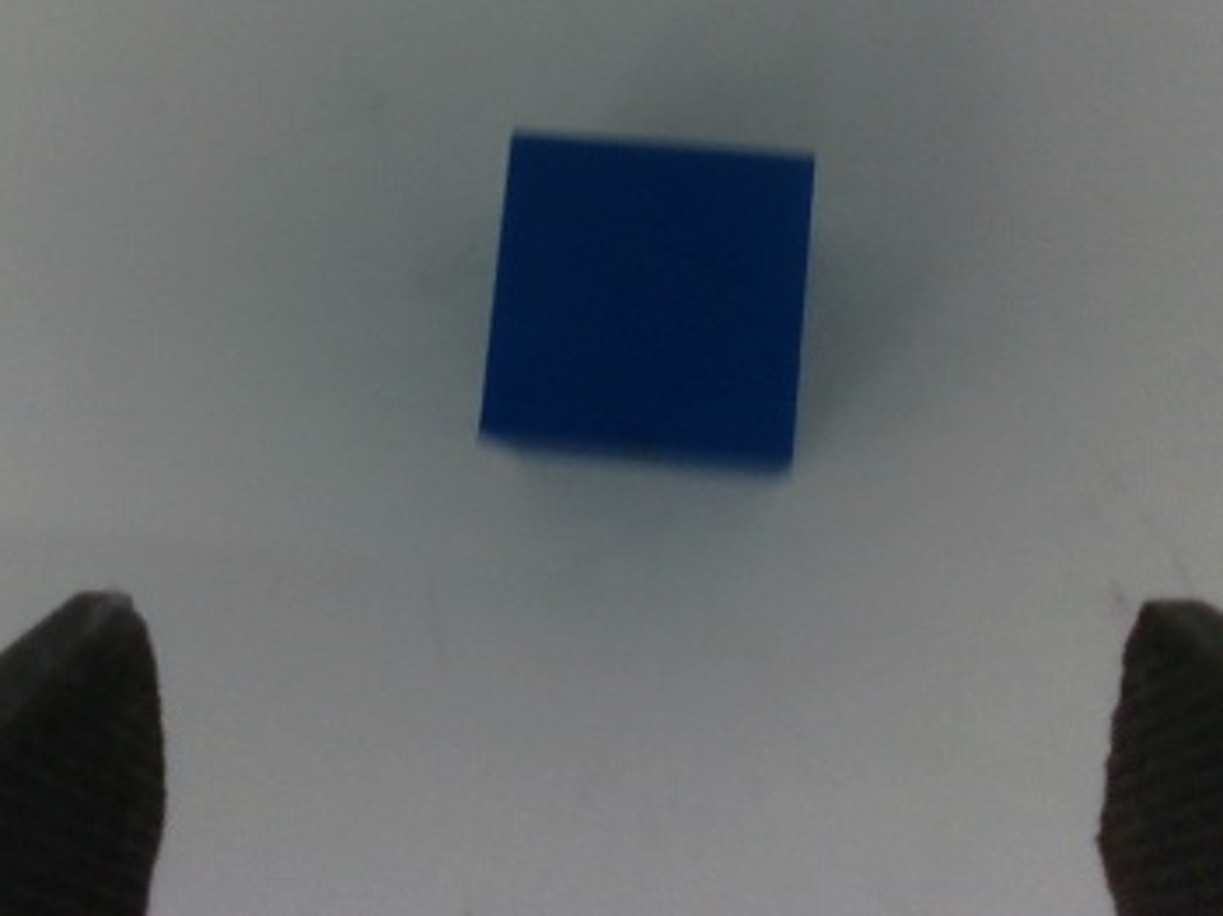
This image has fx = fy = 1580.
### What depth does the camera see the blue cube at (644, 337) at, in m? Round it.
It's roughly 0.25 metres from the lens.

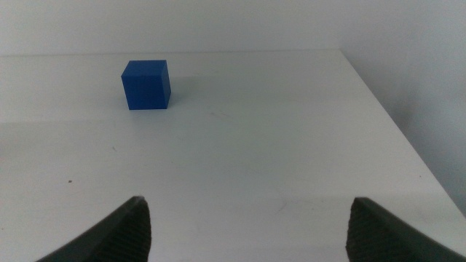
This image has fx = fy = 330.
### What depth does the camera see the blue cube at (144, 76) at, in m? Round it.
It's roughly 0.43 metres from the lens.

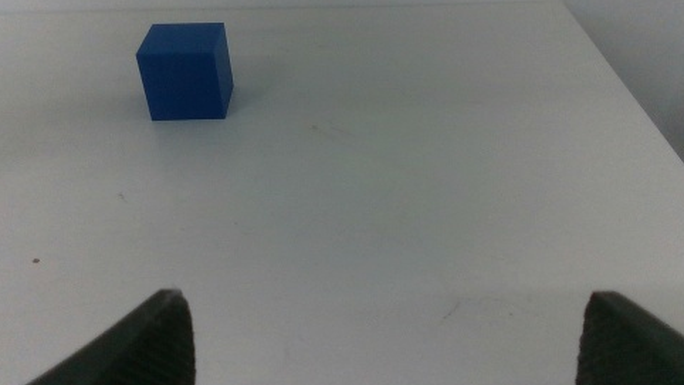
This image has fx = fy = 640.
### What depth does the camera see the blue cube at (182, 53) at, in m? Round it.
It's roughly 0.43 metres from the lens.

